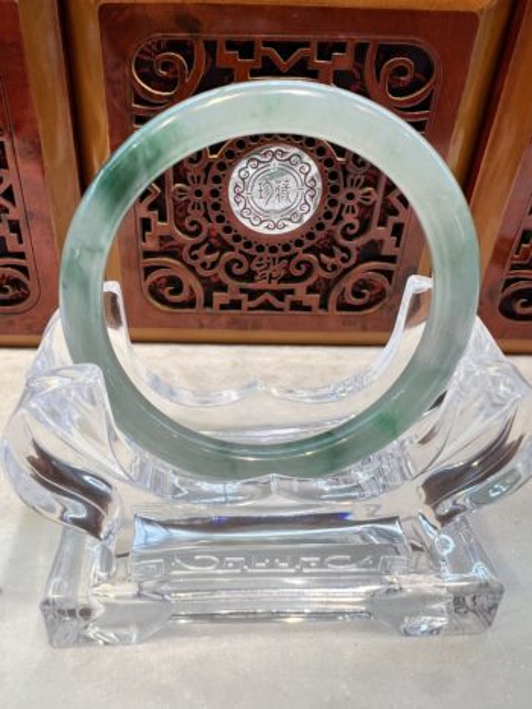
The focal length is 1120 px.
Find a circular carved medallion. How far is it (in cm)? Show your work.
Location: (275, 189)
Edge pixels: (233, 211), (316, 166)
Size in the image = √((316 - 233)² + (211 - 166)²) = 94 px
Physical size ≈ 2.1 cm
Depth = focal length · physical size / size in the image = 1120 · 2.1 / 94 = 25.0 cm
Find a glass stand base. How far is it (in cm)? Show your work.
Location: (269, 579)
Edge pixels: (50, 583), (493, 574)
Size in the image = √((493 - 50)² + (583 - 574)²) = 443 px
Physical size ≈ 8.0 cm
Depth = focal length · physical size / size in the image = 1120 · 8.0 / 443 = 20.2 cm
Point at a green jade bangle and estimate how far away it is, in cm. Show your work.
Location: (298, 120)
Edge pixels: (64, 324), (468, 217)
Size in the image = √((468 - 64)² + (324 - 217)²) = 418 px
Physical size ≈ 7.0 cm
Depth = focal length · physical size / size in the image = 1120 · 7.0 / 418 = 18.8 cm
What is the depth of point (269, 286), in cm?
26.9
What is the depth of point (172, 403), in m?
0.23
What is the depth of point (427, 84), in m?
0.24
